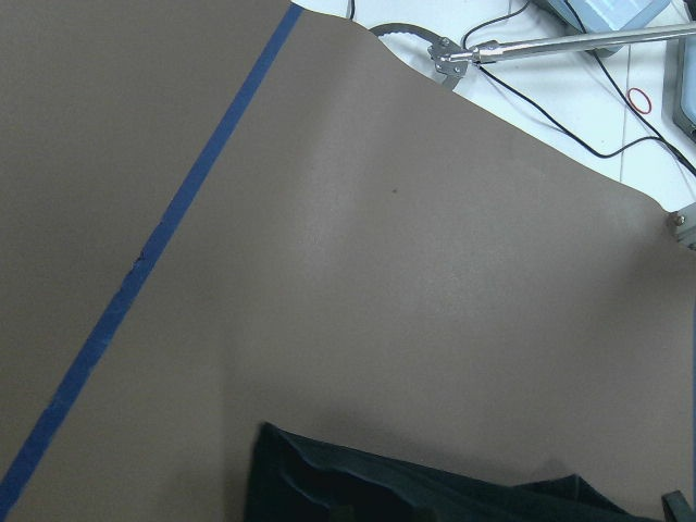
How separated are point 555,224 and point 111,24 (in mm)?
347

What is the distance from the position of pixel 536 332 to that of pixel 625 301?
95mm

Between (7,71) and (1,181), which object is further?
(7,71)

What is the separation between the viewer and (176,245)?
0.946 ft

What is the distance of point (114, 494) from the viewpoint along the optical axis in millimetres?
235

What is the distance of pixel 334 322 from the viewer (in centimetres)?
30.4

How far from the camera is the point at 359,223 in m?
0.34

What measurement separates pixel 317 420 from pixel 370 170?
0.17 m

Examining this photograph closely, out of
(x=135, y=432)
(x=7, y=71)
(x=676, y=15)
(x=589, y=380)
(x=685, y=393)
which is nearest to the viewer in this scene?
(x=135, y=432)

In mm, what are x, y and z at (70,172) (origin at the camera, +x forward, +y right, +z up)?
(283, -156, 51)

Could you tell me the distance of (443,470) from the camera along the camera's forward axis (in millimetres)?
294

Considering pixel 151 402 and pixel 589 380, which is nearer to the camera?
pixel 151 402

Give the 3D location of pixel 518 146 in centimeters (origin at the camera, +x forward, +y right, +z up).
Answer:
(41.5, 13.9, 9.7)

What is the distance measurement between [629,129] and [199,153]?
1.911 feet

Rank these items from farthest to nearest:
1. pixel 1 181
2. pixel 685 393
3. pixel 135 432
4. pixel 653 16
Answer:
pixel 653 16 → pixel 685 393 → pixel 1 181 → pixel 135 432

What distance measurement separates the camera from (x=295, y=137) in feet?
1.12

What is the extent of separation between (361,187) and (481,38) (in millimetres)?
387

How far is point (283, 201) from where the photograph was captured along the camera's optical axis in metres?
0.32

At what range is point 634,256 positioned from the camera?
0.42 meters

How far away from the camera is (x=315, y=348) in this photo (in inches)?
11.58

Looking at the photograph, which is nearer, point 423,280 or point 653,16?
point 423,280

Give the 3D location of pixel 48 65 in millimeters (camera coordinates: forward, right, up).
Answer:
(301, -180, 119)

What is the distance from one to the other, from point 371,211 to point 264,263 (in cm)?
8.5
